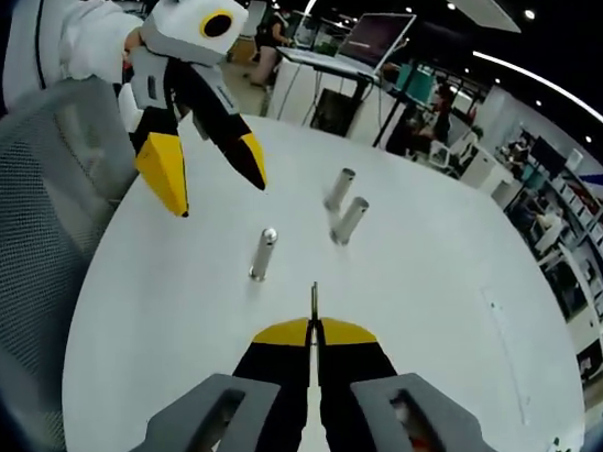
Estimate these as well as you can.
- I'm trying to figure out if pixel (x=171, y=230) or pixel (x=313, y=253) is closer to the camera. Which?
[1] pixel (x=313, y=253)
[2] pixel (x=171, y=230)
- 2
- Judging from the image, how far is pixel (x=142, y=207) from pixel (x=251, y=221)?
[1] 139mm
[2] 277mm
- 1
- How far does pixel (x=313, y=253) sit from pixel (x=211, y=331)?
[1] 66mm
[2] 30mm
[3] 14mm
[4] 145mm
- 4
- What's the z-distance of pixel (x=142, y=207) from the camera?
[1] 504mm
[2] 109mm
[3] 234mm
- 3
